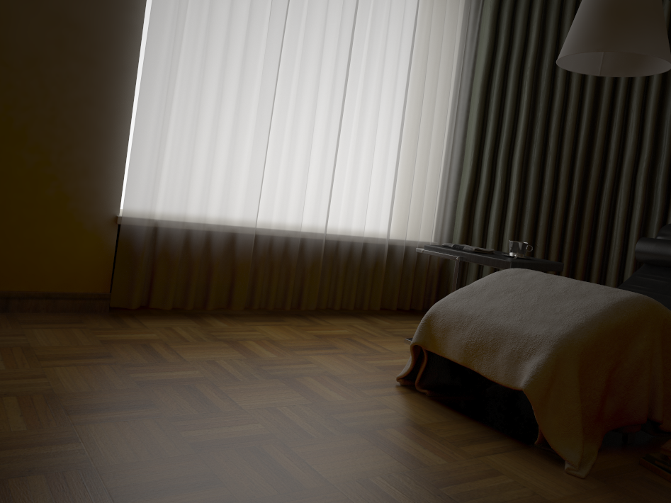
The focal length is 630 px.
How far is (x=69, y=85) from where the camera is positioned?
2.83 metres

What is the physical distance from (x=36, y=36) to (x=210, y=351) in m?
1.60

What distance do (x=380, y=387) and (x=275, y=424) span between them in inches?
24.8

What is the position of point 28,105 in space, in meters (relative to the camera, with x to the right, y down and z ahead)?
(-1.38, -0.65, 2.75)

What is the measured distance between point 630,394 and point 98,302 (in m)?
2.33

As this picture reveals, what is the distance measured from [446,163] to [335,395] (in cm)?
221

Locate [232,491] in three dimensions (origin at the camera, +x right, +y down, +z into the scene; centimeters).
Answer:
(-24, 56, 153)

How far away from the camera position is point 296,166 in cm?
347

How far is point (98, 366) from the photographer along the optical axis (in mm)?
2290

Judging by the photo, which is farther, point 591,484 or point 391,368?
point 391,368

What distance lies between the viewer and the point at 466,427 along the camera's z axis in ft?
7.14

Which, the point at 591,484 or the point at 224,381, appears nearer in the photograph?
the point at 591,484

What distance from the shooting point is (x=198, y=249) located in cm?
319

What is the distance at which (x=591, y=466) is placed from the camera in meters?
1.97

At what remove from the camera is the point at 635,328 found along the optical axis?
2.16 m

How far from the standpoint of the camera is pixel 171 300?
3.14m

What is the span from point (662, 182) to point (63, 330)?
345 centimetres

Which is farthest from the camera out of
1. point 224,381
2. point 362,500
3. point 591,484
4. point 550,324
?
point 224,381

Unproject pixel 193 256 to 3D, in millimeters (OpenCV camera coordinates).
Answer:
(-720, 25, 3190)

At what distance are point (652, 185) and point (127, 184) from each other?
3118 mm

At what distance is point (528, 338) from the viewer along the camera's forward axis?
2067mm

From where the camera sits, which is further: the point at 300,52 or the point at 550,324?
the point at 300,52

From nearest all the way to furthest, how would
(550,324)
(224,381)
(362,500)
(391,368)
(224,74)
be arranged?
(362,500), (550,324), (224,381), (391,368), (224,74)
